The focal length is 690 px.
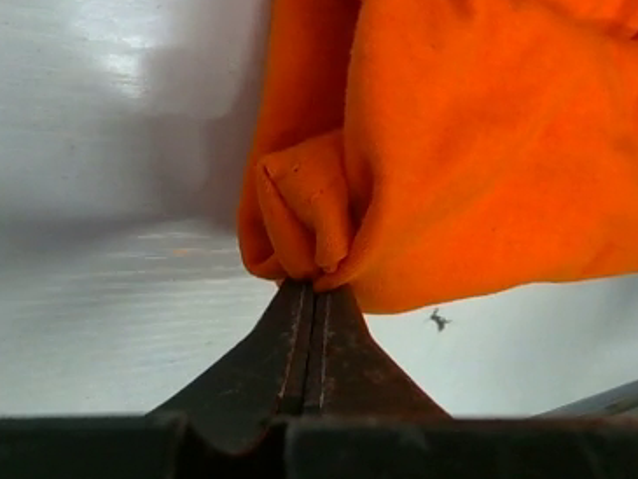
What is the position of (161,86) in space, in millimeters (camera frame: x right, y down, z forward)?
(-32, -31, 140)

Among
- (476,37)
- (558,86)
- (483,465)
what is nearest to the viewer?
(483,465)

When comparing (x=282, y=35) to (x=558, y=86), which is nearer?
(x=282, y=35)

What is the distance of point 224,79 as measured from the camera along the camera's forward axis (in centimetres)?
14.7

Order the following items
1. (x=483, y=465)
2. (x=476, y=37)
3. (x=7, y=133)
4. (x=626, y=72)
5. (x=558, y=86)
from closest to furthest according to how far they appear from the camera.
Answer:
(x=483, y=465)
(x=7, y=133)
(x=476, y=37)
(x=558, y=86)
(x=626, y=72)

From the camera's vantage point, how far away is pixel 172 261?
16.3cm

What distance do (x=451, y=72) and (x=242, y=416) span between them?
0.096 metres

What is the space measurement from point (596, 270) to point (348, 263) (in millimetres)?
113

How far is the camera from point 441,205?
153 millimetres

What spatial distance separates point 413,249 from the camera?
159 mm

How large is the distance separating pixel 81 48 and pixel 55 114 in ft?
0.045

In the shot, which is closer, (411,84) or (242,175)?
(411,84)

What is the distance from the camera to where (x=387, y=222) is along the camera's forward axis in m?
0.141

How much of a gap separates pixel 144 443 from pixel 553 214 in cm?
17.2

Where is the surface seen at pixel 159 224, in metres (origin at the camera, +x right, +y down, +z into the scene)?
(-0.036, -0.003, 0.156)

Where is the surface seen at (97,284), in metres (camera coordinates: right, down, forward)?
(-0.049, 0.010, 0.155)

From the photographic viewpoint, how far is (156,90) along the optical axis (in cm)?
13.9

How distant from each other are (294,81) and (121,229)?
0.050 meters

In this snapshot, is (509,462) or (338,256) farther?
(338,256)

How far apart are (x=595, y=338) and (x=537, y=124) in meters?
0.181

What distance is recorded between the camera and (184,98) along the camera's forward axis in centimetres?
14.4

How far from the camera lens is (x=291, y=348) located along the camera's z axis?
0.103m

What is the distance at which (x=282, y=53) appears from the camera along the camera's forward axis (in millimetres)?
147
